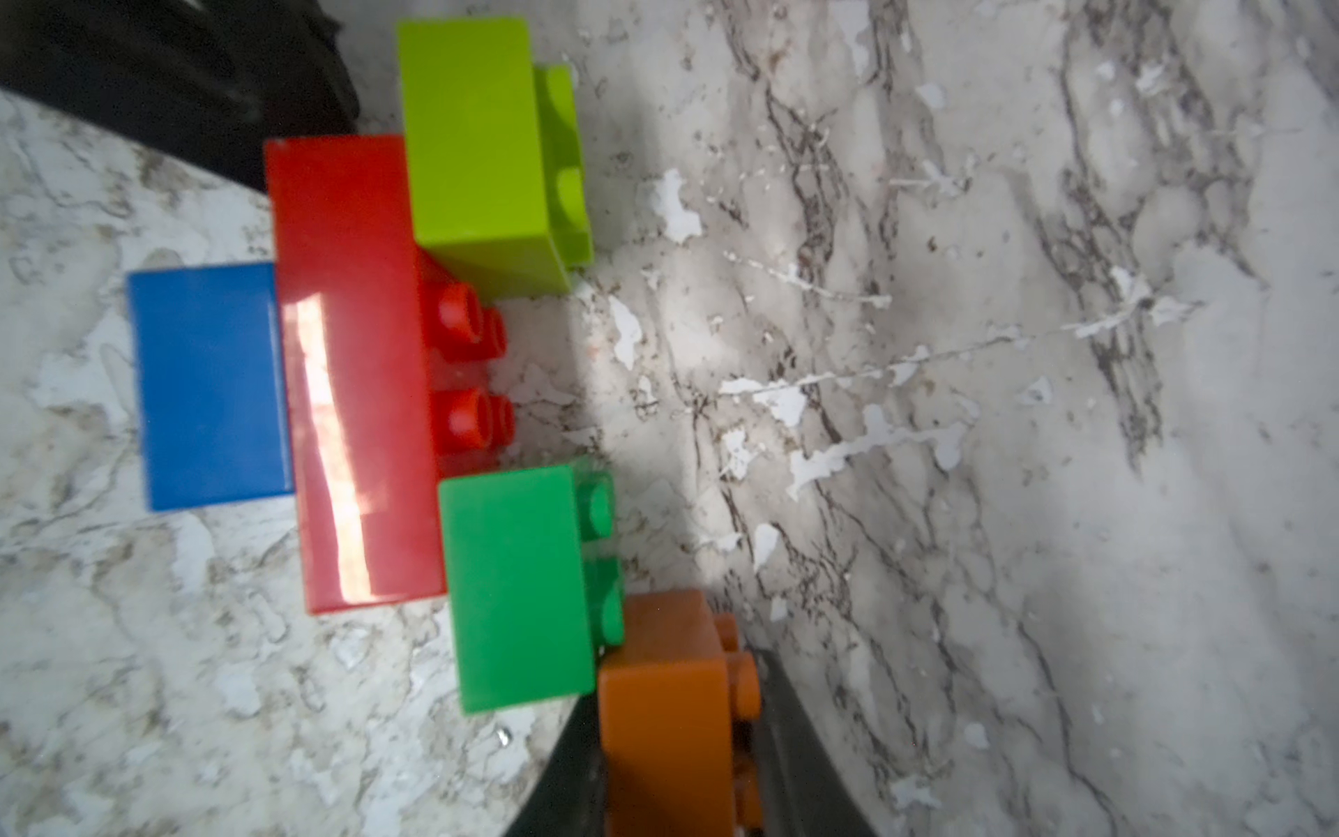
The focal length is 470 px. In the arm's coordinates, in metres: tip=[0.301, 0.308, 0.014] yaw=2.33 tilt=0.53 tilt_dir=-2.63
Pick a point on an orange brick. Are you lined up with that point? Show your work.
Orange brick: pixel (667, 716)
Where the gripper would land: (675, 683)
Offset right in the image ~ -0.004 m
Offset up in the image ~ 0.007 m (as if seen from straight overhead; perspective puts the point's pixel below the landing spot)
Image right, in the arm's axes = (cos(yaw), sin(yaw)) = (cos(2.33), sin(2.33)) = (-0.688, 0.725)
Image up, in the arm's axes = (-sin(yaw), cos(yaw)) = (-0.725, -0.688)
Move = offset right * image right + offset up * image up = -0.004 * (-0.688, 0.725) + 0.007 * (-0.725, -0.688) = (-0.002, -0.008) m
Target = tip + move = (0.301, 0.308) + (-0.002, -0.008) = (0.299, 0.300) m
Length of the move = sqrt((-0.002)**2 + (-0.008)**2) = 0.008 m
Lined up (within 0.02 m)? 0.008 < 0.02, so yes
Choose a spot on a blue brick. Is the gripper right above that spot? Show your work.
Blue brick: pixel (211, 384)
Where the gripper would land: (675, 683)
Offset right in the image ~ -0.073 m
Offset up in the image ~ 0.054 m
Image right, in the arm's axes = (cos(yaw), sin(yaw)) = (cos(2.33), sin(2.33)) = (-0.688, 0.725)
Image up, in the arm's axes = (-sin(yaw), cos(yaw)) = (-0.725, -0.688)
Move = offset right * image right + offset up * image up = -0.073 * (-0.688, 0.725) + 0.054 * (-0.725, -0.688) = (0.011, -0.090) m
Target = tip + move = (0.301, 0.308) + (0.011, -0.090) = (0.312, 0.218) m
Length of the move = sqrt(0.011**2 + (-0.090)**2) = 0.091 m
Lined up (within 0.02 m)? 0.091 >= 0.02, so no
